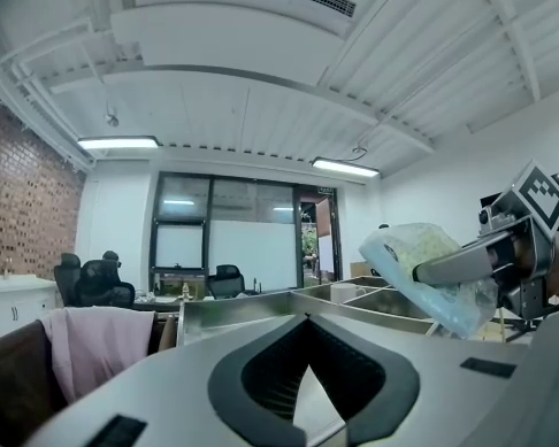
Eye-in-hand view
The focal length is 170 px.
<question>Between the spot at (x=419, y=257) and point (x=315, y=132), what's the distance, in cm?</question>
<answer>~272 centimeters</answer>
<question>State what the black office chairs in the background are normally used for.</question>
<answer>Sitting on</answer>
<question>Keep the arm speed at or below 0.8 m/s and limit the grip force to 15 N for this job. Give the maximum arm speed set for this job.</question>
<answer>0.8 m/s</answer>
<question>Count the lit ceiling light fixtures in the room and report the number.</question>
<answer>Two</answer>
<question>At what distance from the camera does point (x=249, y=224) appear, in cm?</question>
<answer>It's 320 centimeters away.</answer>
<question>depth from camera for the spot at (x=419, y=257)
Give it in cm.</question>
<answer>It's roughly 14 centimeters from the lens.</answer>
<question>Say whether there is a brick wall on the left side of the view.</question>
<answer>Yes, there is a brick wall on the left.</answer>
